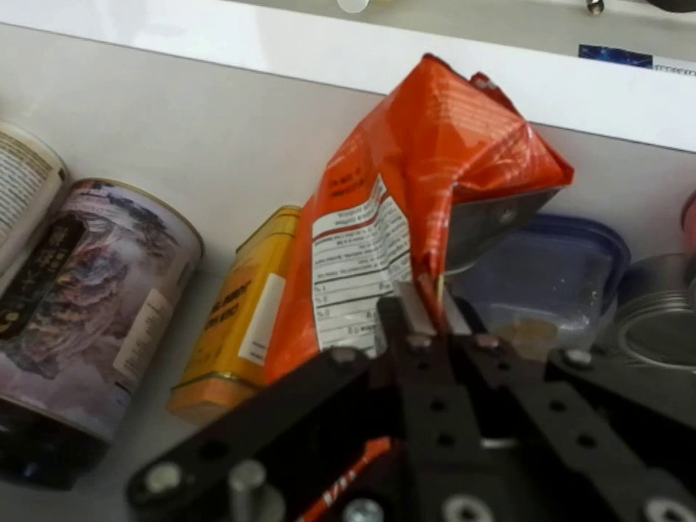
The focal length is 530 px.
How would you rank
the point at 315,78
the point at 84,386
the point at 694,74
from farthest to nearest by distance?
the point at 694,74 > the point at 84,386 > the point at 315,78

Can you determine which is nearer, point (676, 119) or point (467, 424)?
point (467, 424)

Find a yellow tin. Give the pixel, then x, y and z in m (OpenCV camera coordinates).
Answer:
(235, 312), at (-0.056, 0.026, 0.265)

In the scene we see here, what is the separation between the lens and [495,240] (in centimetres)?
19.4

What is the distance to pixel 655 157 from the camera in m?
0.195

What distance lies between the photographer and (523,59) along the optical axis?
0.211 m

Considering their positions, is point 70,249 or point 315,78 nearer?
point 315,78

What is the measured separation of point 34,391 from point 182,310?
4.95 inches

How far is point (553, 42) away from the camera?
533 mm

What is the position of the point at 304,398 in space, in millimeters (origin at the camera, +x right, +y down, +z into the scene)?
(-9, 28, 106)

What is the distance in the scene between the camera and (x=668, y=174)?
20.0 centimetres

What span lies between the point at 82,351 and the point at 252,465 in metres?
0.218

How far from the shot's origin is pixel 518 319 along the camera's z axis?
0.234 meters

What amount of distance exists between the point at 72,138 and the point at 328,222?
17.6 cm

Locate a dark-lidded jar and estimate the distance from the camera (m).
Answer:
[88, 312], 0.277 m

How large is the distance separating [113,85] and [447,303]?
187mm

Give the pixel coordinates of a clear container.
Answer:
(536, 283)

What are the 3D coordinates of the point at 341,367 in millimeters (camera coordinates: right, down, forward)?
(-1, 23, 117)

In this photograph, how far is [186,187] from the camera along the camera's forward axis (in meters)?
0.300

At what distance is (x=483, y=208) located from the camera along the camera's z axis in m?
0.175
